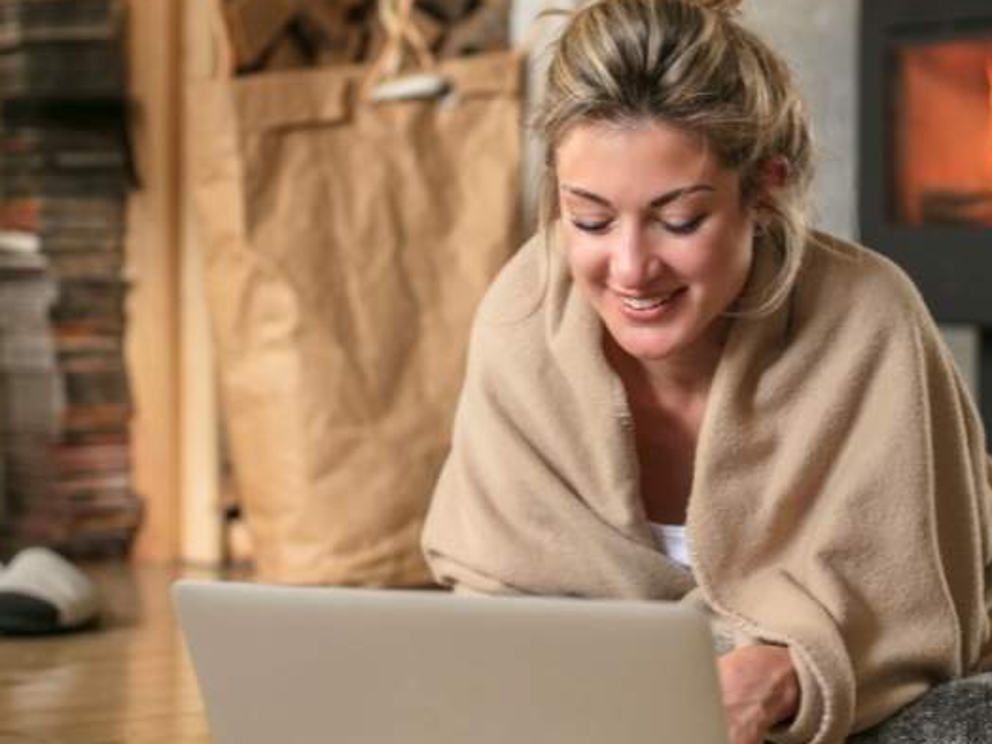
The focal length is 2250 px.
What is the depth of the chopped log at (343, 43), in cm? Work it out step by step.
Opposite edges: (318, 43), (370, 43)
Real span ≈ 7.6 cm
Span in pixels = 370 − 318 = 52 px
Depth = focal length × real span / span in pixels = 2250 × 7.6 / 52 = 328.8 cm
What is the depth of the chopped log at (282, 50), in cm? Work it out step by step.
Opposite edges: (262, 64), (307, 64)
Real span ≈ 6.7 cm
Span in pixels = 307 − 262 = 45 px
Depth = focal length × real span / span in pixels = 2250 × 6.7 / 45 = 335.0 cm
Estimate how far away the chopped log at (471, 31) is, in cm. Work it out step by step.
Opposite edges: (444, 40), (509, 24)
Real span ≈ 10.0 cm
Span in pixels = √((509 − 444)² + (40 − 24)²) = 67 px
Depth = focal length × real span / span in pixels = 2250 × 10.0 / 67 = 335.8 cm
